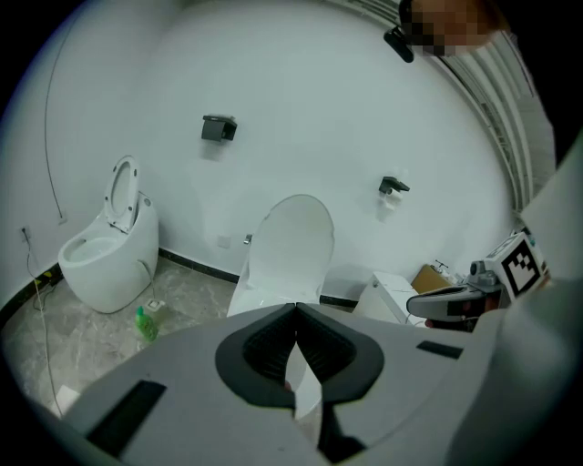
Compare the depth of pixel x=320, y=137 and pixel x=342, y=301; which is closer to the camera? Pixel x=320, y=137 is nearer.
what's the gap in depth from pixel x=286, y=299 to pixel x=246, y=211 That's about 287 millimetres.
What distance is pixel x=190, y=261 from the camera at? It's roughly 953 millimetres from the lens.
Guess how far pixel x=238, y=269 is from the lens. Estimated at 985 millimetres.
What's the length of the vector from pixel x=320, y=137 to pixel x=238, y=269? Close to 1047 millimetres.
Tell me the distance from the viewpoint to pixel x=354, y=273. About 1017 millimetres from the camera.
